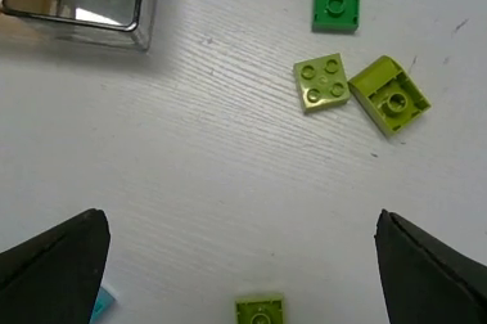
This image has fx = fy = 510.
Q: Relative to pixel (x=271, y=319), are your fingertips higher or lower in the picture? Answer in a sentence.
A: In the picture, the fingertips appear higher than pixel (x=271, y=319).
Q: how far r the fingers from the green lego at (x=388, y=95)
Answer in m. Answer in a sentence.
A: From the end effector fingertips to the green lego at (x=388, y=95) it is 0.216 metres.
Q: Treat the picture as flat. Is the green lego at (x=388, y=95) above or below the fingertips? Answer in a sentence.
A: In the picture, the green lego at (x=388, y=95) is above the fingertips.
